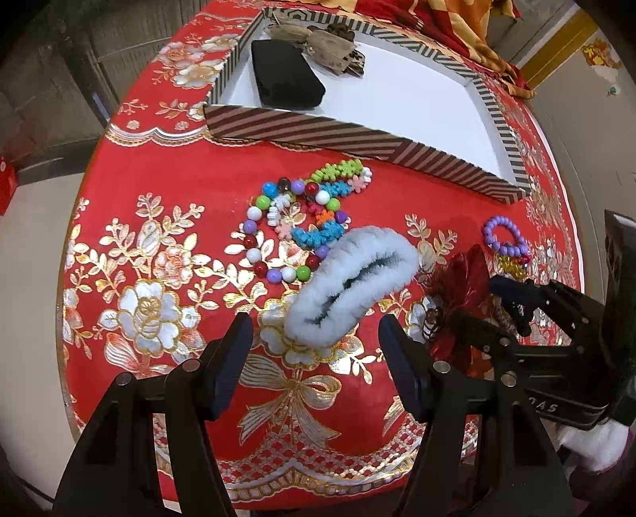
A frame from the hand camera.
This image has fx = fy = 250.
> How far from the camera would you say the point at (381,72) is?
About 0.223 metres.
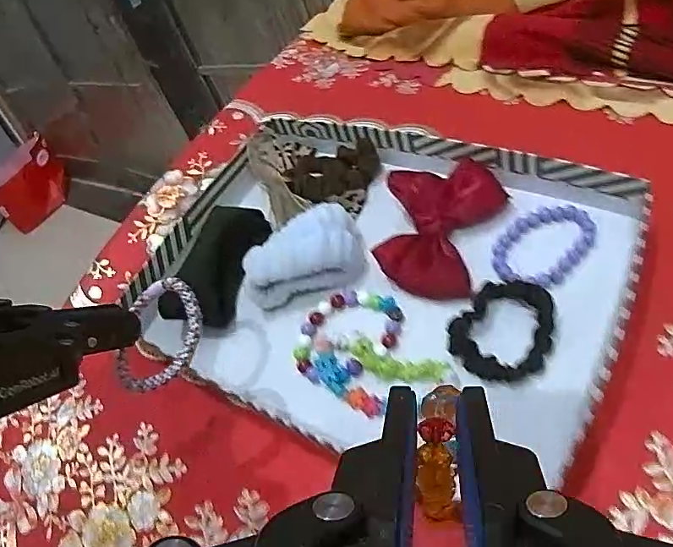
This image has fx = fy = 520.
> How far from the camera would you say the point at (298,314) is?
About 0.360 metres.
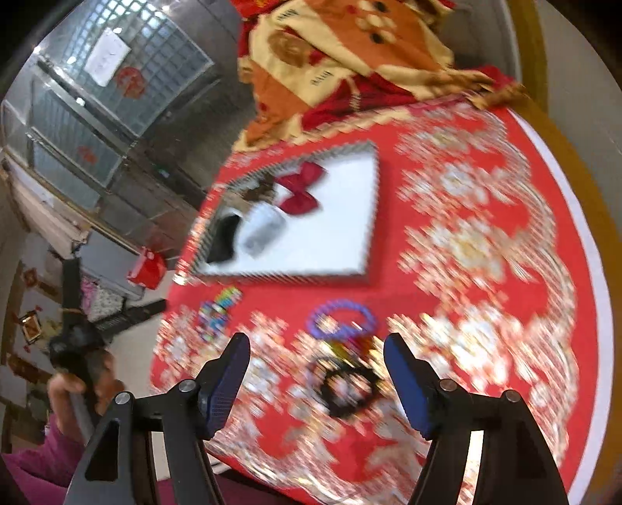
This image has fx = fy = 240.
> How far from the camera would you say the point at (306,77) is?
About 0.456 metres.
